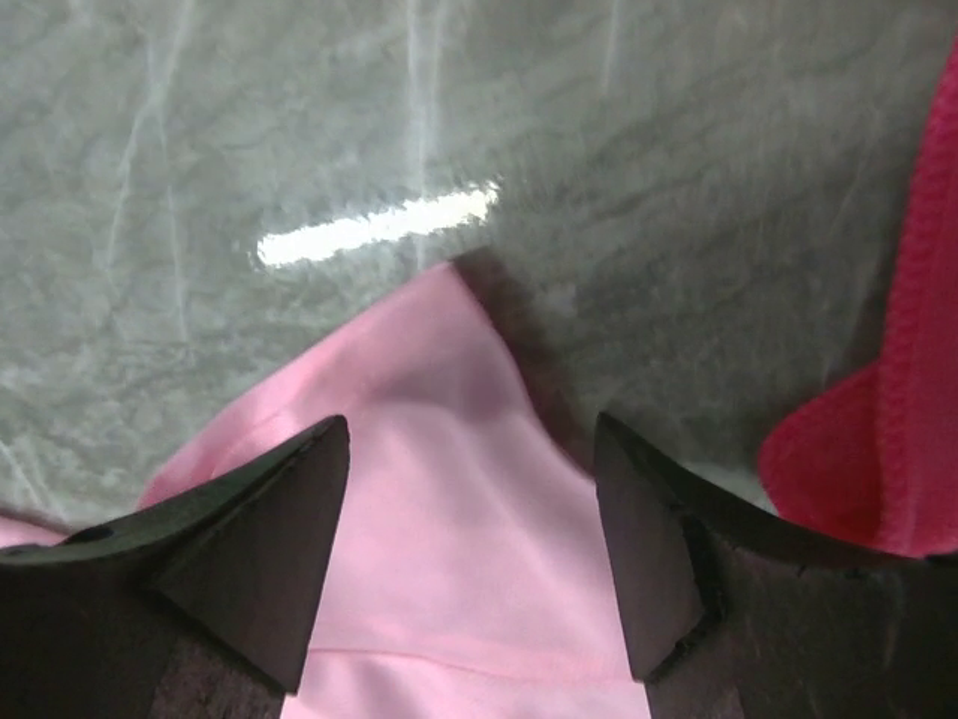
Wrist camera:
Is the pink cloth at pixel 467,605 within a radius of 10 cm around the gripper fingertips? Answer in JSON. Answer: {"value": true}
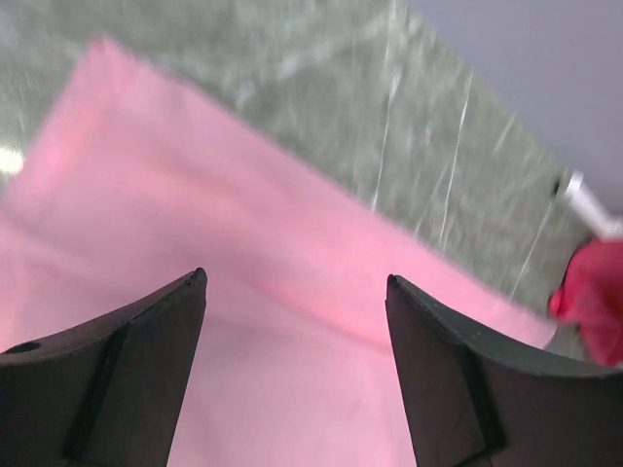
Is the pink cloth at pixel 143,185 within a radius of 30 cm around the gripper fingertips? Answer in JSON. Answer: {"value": true}
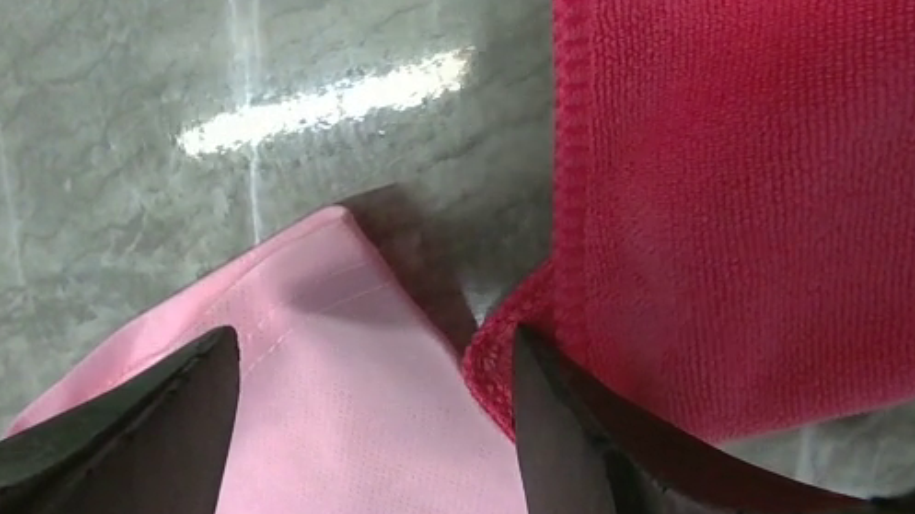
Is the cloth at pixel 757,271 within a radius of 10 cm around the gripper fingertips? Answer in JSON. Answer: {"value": true}
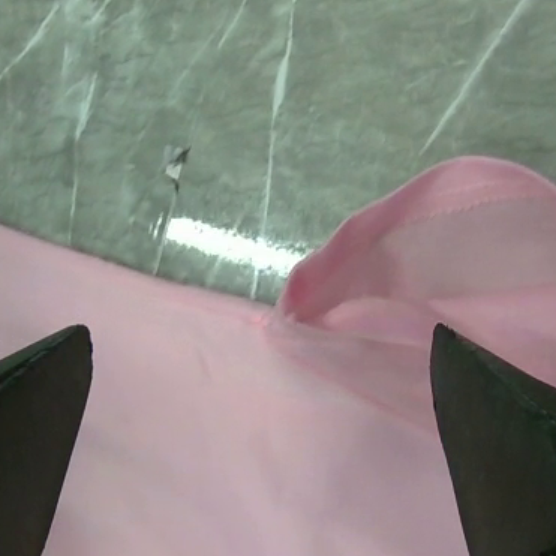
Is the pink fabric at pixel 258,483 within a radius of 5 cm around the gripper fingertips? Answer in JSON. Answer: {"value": false}
